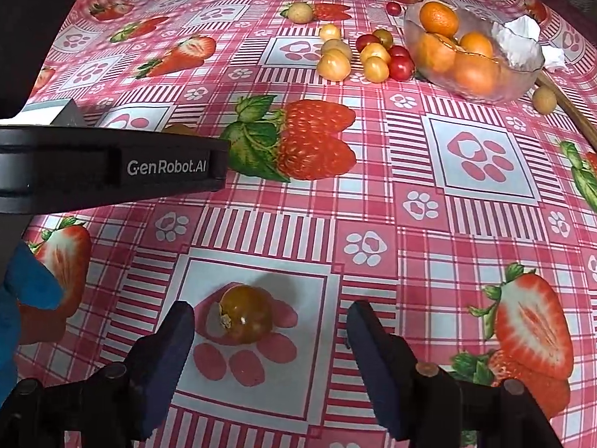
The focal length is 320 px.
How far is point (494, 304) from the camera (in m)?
0.12
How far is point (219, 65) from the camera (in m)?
0.25
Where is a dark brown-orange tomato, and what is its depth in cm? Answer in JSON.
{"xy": [247, 314], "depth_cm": 11.3}
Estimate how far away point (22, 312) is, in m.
0.14
